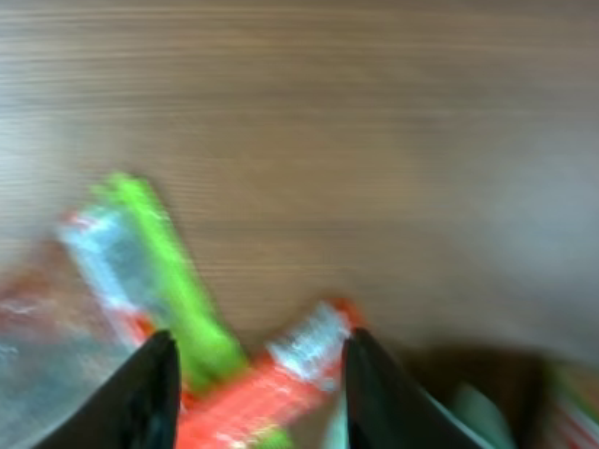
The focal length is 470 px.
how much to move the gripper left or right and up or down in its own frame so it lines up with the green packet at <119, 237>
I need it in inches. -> The gripper should go 2.5 inches to the left and 1.5 inches down.
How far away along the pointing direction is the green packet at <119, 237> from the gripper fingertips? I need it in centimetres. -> About 10.4 centimetres, forward only.
